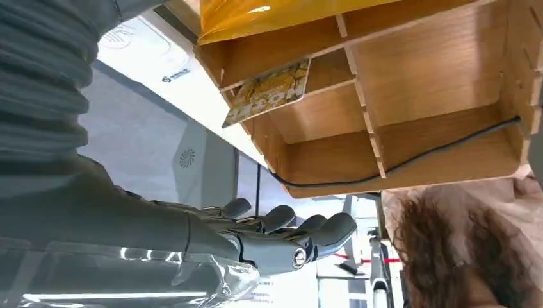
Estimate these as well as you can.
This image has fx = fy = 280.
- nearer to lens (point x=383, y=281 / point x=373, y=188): Point x=373, y=188
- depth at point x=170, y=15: 233 mm
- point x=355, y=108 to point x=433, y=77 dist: 65 mm
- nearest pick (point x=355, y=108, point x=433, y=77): Point x=433, y=77
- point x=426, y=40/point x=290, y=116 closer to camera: Point x=426, y=40
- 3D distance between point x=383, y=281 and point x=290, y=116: 1671 mm
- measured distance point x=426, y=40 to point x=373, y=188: 123 mm
